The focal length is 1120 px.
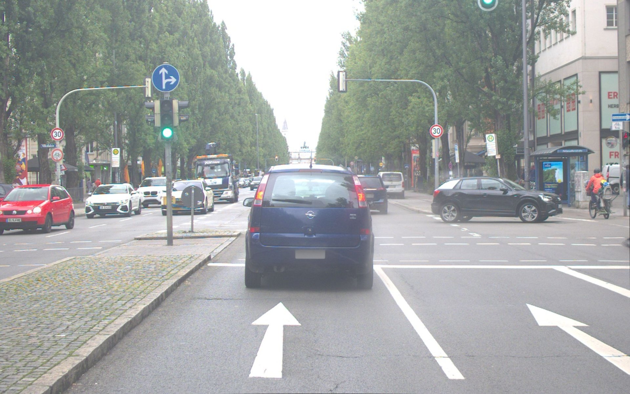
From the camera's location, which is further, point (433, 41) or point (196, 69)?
point (433, 41)

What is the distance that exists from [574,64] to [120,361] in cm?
7001

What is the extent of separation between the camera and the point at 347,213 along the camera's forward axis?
45.3 feet

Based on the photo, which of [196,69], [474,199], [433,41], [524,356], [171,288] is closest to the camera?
[524,356]

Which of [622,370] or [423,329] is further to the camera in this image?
[423,329]

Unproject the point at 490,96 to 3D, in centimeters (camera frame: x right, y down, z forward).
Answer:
(918, -494, 5812)

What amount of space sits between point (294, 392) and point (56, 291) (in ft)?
20.9

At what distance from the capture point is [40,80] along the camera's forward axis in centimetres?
6026

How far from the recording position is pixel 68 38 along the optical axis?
6273 centimetres

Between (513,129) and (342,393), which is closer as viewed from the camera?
(342,393)

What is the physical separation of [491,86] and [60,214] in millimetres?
31935

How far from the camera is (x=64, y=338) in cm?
949

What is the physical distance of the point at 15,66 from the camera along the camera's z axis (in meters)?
59.1

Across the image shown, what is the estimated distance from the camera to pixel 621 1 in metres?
70.2

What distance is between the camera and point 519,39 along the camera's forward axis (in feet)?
199

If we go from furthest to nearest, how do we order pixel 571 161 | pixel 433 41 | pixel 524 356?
pixel 433 41 → pixel 571 161 → pixel 524 356

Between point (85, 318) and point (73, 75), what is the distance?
66.5 meters

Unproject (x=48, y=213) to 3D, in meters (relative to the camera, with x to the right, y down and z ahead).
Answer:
(-7.76, 0.59, 33.01)

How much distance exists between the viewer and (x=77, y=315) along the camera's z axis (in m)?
10.9

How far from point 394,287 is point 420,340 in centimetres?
460

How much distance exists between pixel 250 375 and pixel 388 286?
6608mm

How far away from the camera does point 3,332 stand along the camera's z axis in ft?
32.2

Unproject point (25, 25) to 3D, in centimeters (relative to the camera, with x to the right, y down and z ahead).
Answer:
(-1497, -865, 5856)
